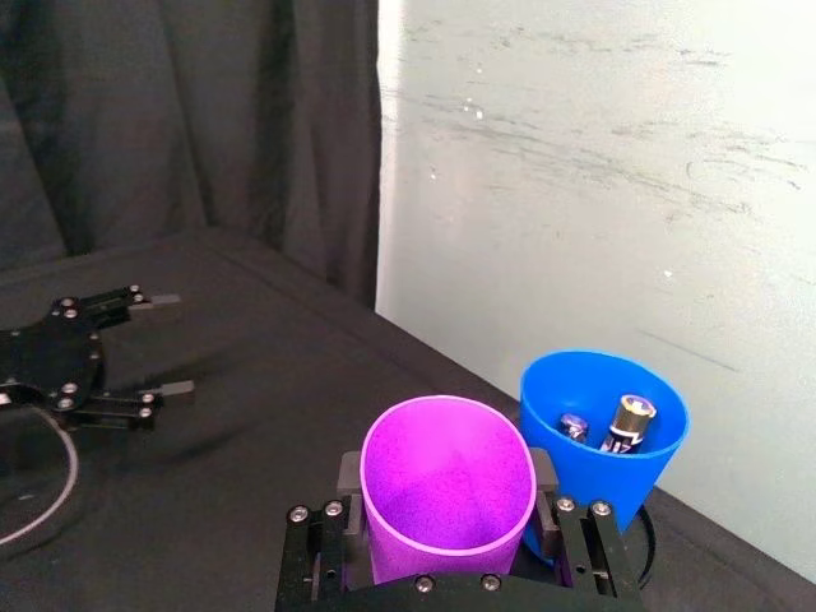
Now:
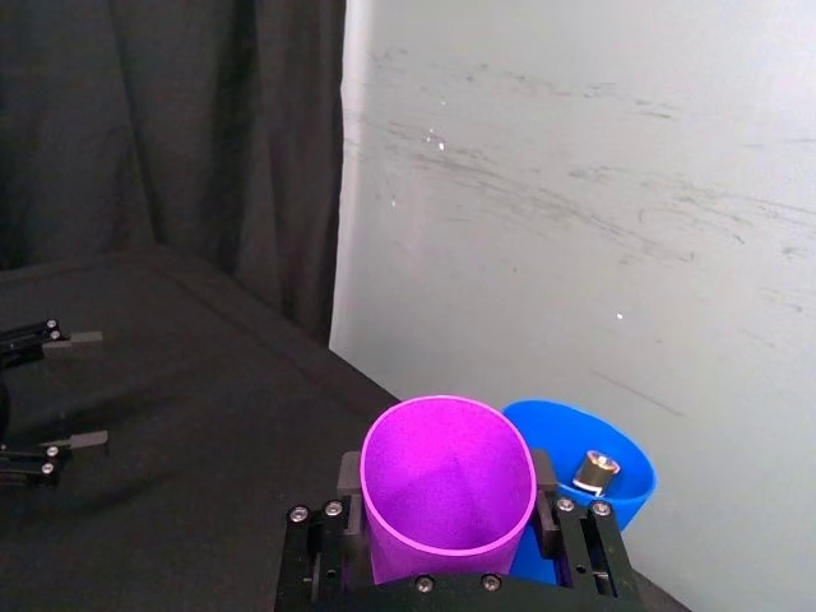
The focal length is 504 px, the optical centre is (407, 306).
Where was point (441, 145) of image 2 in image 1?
[479, 114]
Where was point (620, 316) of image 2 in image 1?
[667, 274]
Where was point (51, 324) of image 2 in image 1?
[134, 288]
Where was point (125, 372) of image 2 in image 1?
[193, 342]
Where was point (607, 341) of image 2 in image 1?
[656, 299]
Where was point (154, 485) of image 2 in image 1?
[230, 438]
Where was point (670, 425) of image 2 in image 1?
[723, 381]
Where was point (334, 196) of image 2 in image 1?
[374, 173]
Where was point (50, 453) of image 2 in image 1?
[146, 399]
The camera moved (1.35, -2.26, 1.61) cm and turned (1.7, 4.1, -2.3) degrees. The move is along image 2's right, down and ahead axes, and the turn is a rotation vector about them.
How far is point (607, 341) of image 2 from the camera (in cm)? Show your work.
Same point in image 1: (656, 299)
Lens distortion: small
Corrected for the turn = (656, 299) rotated by (-1.7, -4.1, 2.3) degrees = (612, 323)
Disparity in y = 323 − 341 = -18 px
Pixels from centre = 323 − 306 = 17 px
Depth = (focal length × move down − pixels from centre × move ahead) ÷ disparity = (504 × (-2.26) − 17 × 1.61) ÷ (-18) = (-1139.04 − 27.37) ÷ (-18) = -1166.41 ÷ (-18) = 64.8 cm
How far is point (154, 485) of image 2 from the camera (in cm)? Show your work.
Same point in image 1: (230, 438)
Lens distortion: small
Corrected for the turn = (230, 438) rotated by (-1.7, -4.1, 2.3) degrees = (181, 450)
Disparity in y = 450 − 485 = -35 px
Pixels from centre = 450 − 306 = 144 px
Depth = (focal length × move down − pixels from centre × move ahead) ÷ disparity = (504 × (-2.26) − 144 × 1.61) ÷ (-35) = (-1139.04 − 231.84) ÷ (-35) = -1370.88 ÷ (-35) = 39.2 cm
